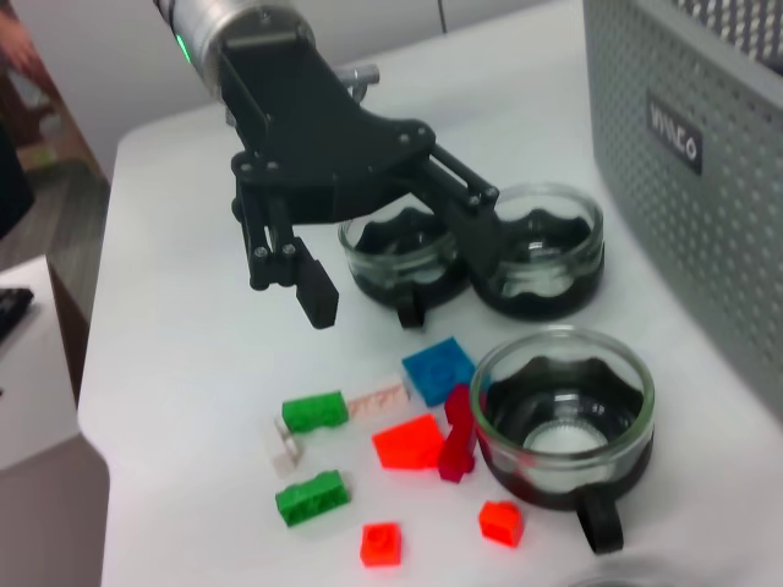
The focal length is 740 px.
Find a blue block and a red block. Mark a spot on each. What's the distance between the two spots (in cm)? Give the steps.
Blue block: at (442, 366), depth: about 38.5 cm
Red block: at (411, 445), depth: about 34.9 cm
Offset across the image: about 3.8 cm
Depth offset = 38.5 - 34.9 = 3.6 cm
Straight-line distance = sqrt(offset across the image^2 + depth offset^2) = sqrt(3.8^2 + 3.6^2) = 5.2 cm
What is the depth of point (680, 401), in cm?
34.7
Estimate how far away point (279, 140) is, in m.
0.308
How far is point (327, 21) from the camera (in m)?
0.752
